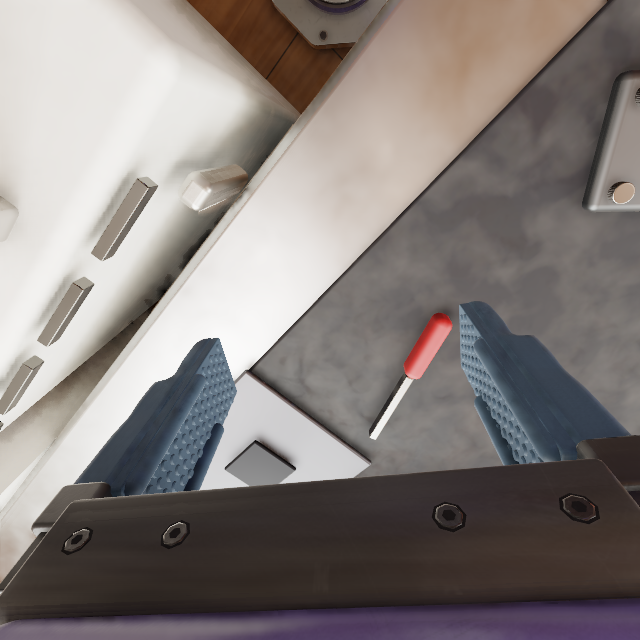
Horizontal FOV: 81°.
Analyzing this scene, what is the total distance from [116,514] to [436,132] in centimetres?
36.6

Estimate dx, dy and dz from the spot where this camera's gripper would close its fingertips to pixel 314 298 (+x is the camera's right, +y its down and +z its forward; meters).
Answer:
(-0.014, -0.036, 0.259)

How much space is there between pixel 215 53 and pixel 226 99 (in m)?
0.108

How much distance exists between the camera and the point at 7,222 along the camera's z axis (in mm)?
244

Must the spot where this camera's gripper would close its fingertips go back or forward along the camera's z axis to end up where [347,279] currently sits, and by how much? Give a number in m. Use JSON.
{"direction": "forward", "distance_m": 0.239}

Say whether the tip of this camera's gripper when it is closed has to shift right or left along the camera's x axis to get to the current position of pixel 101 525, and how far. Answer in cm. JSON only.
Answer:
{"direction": "left", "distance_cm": 4.6}

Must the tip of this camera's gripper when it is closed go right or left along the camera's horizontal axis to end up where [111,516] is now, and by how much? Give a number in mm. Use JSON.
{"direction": "left", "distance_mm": 45}

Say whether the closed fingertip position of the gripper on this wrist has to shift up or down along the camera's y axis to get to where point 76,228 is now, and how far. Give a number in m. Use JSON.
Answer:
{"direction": "up", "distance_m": 0.075}

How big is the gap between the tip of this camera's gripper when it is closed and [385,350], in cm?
28.1

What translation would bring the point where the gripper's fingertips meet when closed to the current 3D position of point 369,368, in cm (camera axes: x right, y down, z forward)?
(5.0, 4.4, 28.4)

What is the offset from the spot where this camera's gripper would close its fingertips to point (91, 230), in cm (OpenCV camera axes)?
(-17.3, -7.7, 11.6)

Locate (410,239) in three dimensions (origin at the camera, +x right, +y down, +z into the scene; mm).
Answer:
(90, -80, 370)

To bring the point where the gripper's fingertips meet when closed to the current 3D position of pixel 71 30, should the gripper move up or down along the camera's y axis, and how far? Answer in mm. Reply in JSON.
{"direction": "up", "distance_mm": 170}

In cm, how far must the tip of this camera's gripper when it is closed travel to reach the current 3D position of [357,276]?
24.6

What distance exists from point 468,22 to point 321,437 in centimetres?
44.1

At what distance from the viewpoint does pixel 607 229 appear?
0.355m

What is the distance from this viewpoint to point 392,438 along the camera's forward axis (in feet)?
1.572

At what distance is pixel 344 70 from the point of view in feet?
1.055

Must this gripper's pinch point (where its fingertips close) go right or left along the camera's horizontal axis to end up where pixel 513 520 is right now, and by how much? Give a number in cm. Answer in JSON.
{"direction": "right", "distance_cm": 1.9}

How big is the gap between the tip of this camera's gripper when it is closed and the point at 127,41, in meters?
0.206
